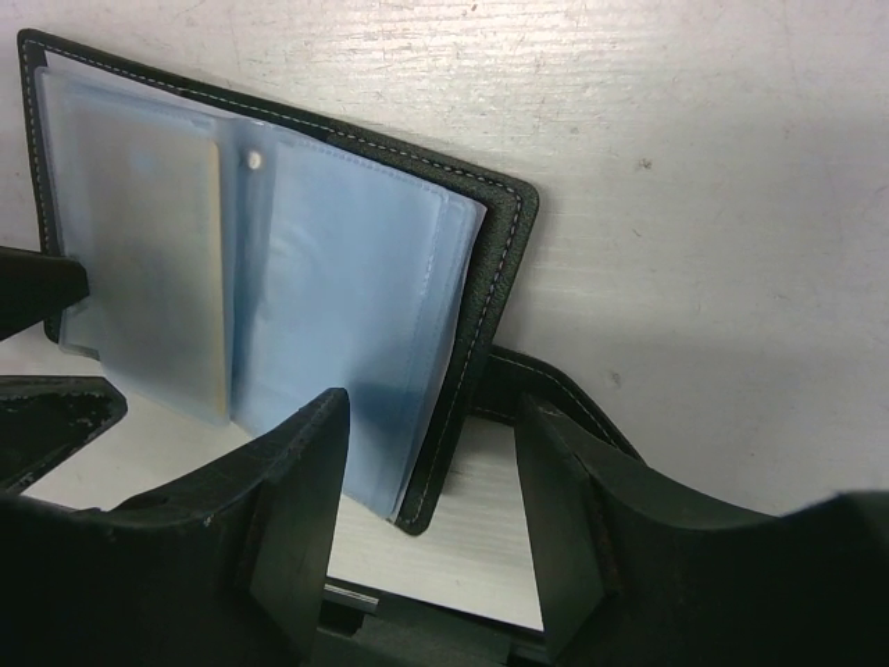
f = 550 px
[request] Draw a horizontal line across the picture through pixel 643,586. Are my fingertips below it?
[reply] No.
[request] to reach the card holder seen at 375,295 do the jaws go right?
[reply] no
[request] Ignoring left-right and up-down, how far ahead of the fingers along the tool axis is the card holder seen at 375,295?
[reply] Approximately 1.7 centimeters.
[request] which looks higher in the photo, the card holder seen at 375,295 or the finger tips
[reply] The card holder seen at 375,295.
